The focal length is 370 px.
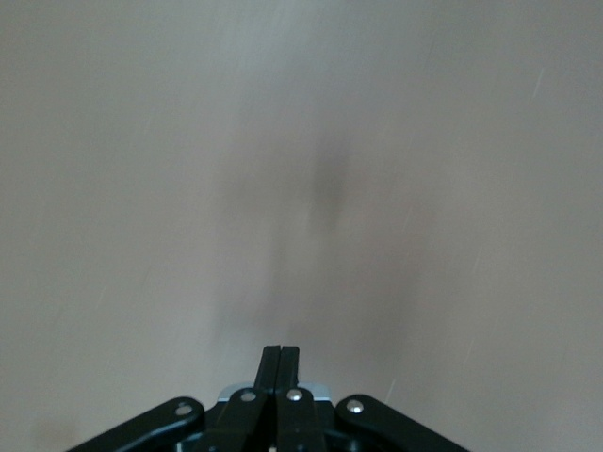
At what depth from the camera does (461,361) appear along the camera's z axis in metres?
0.251

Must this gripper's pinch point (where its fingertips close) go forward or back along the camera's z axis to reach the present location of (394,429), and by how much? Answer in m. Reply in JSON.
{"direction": "back", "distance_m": 0.066}

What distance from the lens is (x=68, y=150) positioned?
8.22 inches

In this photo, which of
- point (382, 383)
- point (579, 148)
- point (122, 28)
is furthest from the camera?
point (382, 383)

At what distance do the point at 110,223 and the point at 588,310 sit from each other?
0.316 meters

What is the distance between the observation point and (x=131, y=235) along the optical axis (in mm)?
222

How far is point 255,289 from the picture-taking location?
233 millimetres

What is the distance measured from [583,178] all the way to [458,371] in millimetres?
149

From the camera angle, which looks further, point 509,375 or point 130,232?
point 509,375

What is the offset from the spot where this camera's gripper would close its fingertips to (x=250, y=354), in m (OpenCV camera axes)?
(-0.026, 0.021, 0.080)

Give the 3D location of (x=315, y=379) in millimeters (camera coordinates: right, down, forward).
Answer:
(7, 103, 251)

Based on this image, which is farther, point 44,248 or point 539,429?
point 539,429

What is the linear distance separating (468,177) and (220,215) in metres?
0.152

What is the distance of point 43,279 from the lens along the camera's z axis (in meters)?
0.227

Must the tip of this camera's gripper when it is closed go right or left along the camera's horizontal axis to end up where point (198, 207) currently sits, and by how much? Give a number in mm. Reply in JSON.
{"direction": "left", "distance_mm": 53}

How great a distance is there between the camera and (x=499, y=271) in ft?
0.773

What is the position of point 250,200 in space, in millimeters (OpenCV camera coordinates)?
(-32, -18, 219)

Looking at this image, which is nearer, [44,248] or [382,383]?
[44,248]

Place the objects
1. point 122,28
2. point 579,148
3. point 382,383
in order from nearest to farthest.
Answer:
point 122,28 < point 579,148 < point 382,383

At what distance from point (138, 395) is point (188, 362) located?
4.5 centimetres

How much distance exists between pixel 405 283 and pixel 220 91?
0.530 ft

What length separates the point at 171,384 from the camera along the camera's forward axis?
0.248 m

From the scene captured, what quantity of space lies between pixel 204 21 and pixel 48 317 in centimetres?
20.6

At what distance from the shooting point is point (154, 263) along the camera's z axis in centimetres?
22.7

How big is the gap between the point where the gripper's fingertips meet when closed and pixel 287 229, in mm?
87

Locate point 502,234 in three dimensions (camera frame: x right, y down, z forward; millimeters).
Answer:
(125, 2, 229)

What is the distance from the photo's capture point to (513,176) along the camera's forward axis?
0.723 feet
